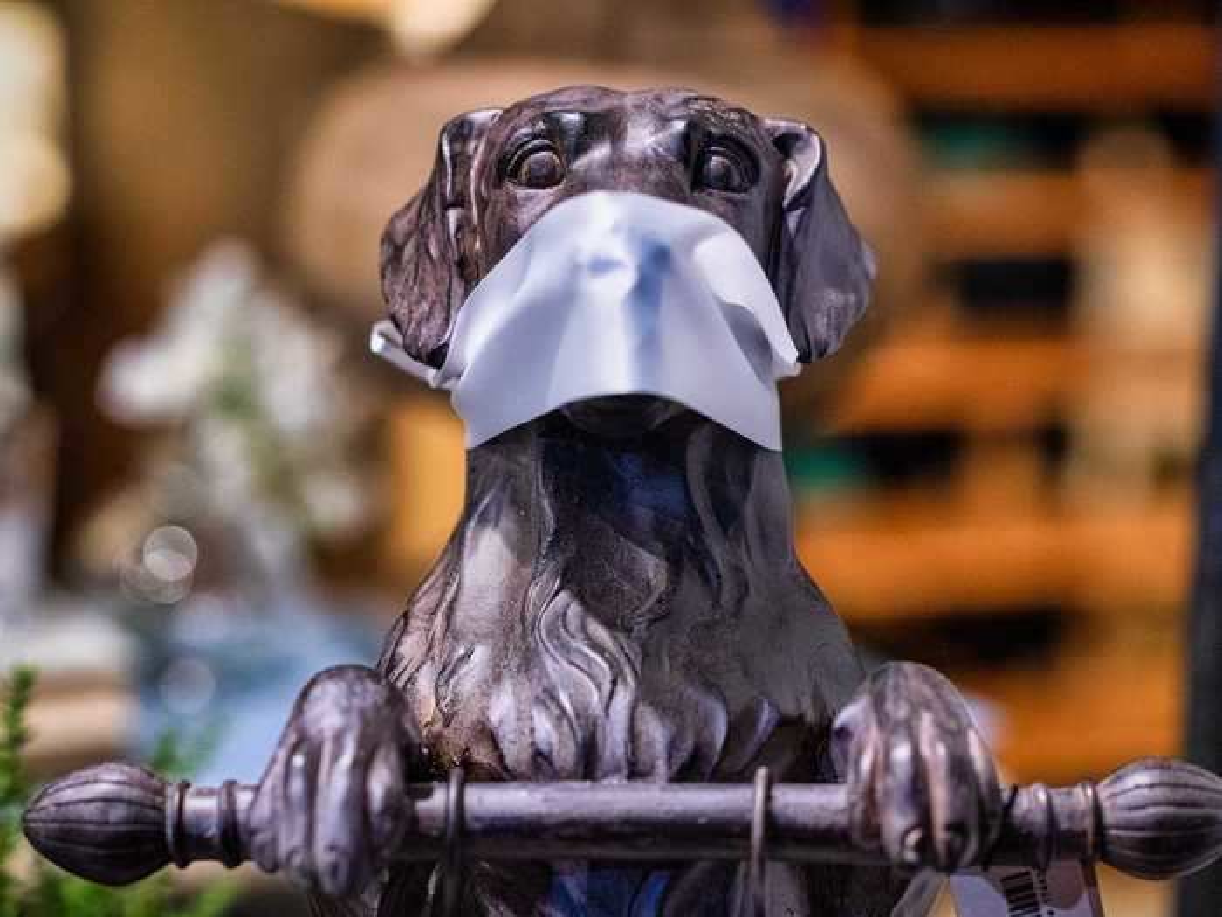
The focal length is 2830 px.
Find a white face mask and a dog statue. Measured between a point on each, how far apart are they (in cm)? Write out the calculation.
White face mask: pixel (617, 320), depth ~ 83.8 cm
Dog statue: pixel (622, 568), depth ~ 88.7 cm
Difference in the image plane ~ 7.5 cm
Depth difference = 88.7 - 83.8 = 4.9 cm
Distance = sqrt(difference in the image plane**2 + depth difference**2) = sqrt(7.5**2 + 4.9**2) = 9.0 cm
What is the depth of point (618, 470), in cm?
88.9
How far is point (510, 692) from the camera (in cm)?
87.1
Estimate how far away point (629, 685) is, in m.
0.867
